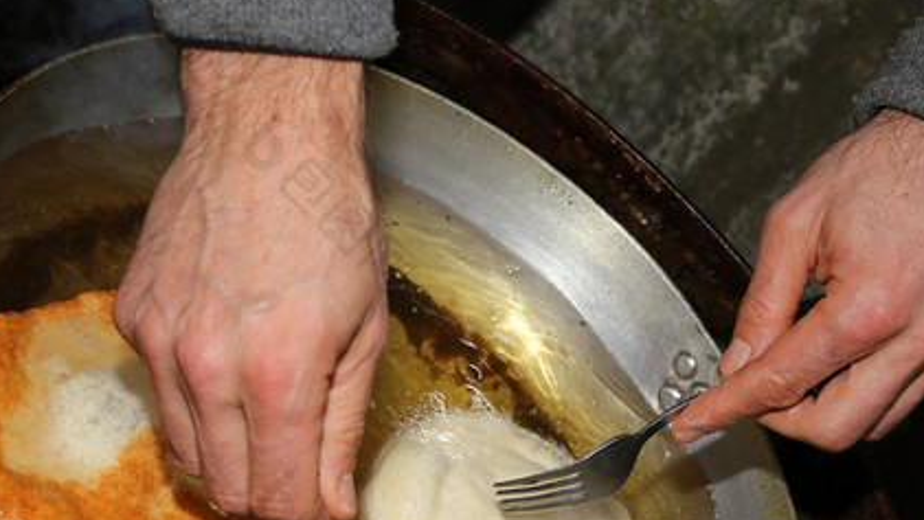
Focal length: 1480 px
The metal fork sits 594 mm from the camera.
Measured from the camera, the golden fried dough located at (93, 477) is 566 mm away.
